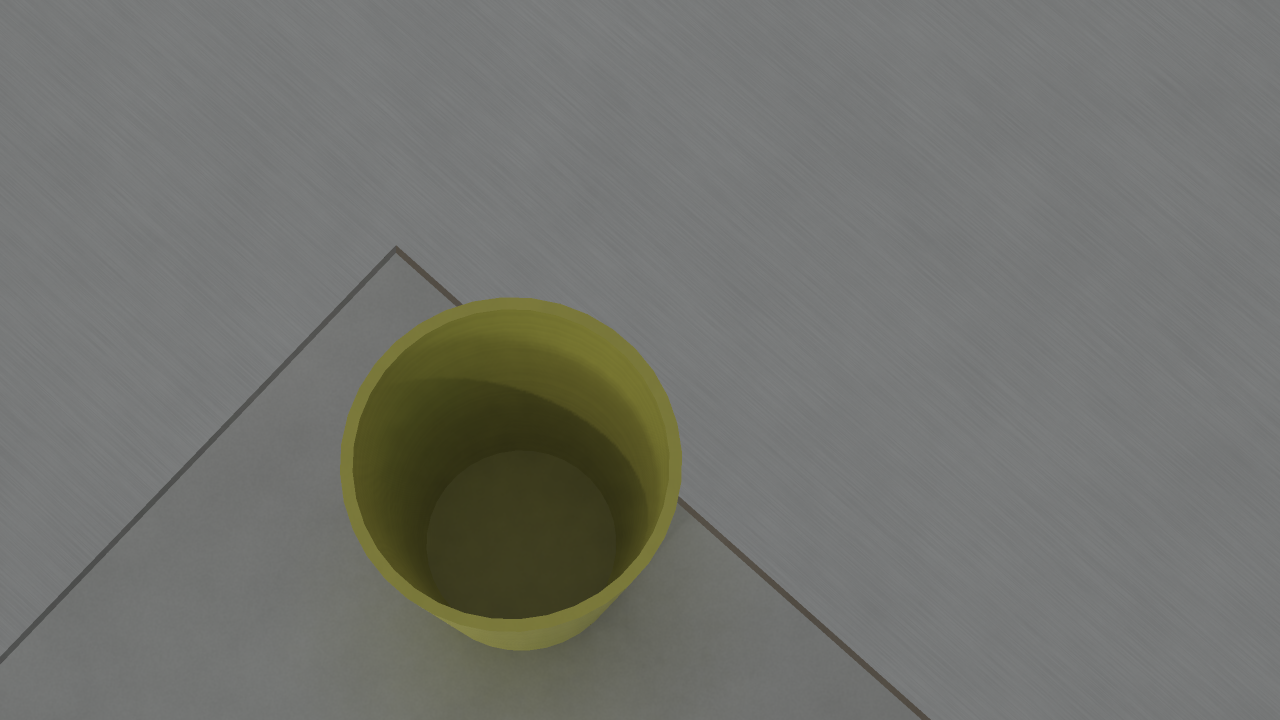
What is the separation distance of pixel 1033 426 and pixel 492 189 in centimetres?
32.3

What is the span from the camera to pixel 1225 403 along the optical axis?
1.781 m

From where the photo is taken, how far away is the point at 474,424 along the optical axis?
854 mm

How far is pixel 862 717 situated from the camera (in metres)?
0.870

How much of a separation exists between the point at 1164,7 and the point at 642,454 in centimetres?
108.5

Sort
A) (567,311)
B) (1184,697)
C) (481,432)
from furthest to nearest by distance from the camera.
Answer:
(1184,697)
(481,432)
(567,311)

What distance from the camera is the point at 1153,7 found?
183.5cm

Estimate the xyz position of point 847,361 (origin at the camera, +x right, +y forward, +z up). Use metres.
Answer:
(0.113, 1.784, -0.001)

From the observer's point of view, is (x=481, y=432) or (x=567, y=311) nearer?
(x=567, y=311)

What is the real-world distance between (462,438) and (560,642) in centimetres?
6.1

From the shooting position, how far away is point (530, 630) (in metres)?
0.766

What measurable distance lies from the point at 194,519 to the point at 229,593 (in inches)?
0.88

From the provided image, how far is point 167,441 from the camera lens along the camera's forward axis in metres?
1.769

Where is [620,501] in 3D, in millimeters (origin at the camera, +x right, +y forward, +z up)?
(-5, 860, -37)

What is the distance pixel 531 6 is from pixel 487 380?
1.023 metres

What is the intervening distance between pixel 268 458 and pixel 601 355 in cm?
13.1

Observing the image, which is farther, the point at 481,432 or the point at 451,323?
the point at 481,432

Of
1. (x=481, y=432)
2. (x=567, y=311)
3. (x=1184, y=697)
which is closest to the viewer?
(x=567, y=311)

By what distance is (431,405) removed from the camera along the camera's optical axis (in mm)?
824

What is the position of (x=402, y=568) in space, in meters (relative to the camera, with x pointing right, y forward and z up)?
(-0.058, 0.802, -0.051)

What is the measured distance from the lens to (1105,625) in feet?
5.745

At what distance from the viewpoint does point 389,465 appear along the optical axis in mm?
817
